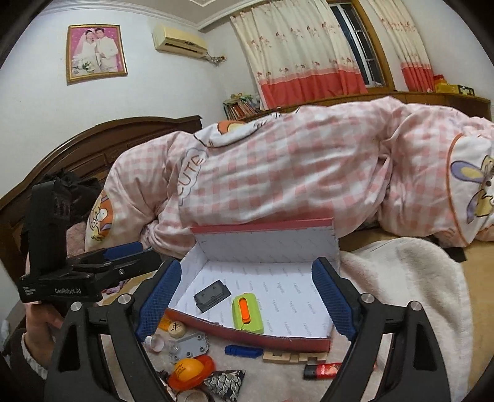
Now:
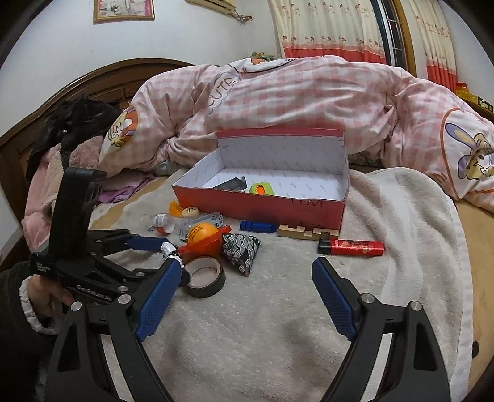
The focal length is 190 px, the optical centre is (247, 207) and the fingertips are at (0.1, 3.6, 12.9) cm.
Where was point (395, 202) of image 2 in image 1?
[396, 287]
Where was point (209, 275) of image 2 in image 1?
[199, 399]
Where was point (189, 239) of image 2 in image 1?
[176, 374]
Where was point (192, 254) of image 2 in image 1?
[180, 388]
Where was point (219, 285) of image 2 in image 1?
out of view
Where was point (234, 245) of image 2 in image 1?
[217, 387]
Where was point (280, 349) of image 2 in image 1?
out of view
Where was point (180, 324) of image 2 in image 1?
out of view
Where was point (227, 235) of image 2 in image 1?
[208, 380]
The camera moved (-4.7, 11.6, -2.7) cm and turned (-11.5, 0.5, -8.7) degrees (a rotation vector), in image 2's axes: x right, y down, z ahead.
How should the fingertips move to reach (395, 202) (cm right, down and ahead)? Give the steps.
Match in image 1: (396, 287)
Lens distortion: too large to triangulate
Estimated depth ≈ 22.5 cm
Right of the camera ≈ 22.7 cm
Down from the camera ≈ -0.9 cm
From the fingertips = (right, down, depth) - fingertips = (22.7, -0.9, 22.5) - (0.1, 3.6, 12.9) = (22.6, -4.5, 9.6) cm
Would closing now pinch that exact spot? no
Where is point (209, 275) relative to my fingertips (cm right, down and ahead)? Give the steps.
Match in image 1: (199, 399)
Lens distortion: too large to triangulate
Estimated depth ≈ 20.3 cm
Right of the camera ≈ -4.3 cm
Down from the camera ≈ 7.7 cm
From the fingertips = (right, down, depth) - fingertips = (-4.3, 7.7, 20.3) - (0.1, 3.6, 12.9) = (-4.4, 4.1, 7.4) cm
Would closing now pinch that exact spot? no
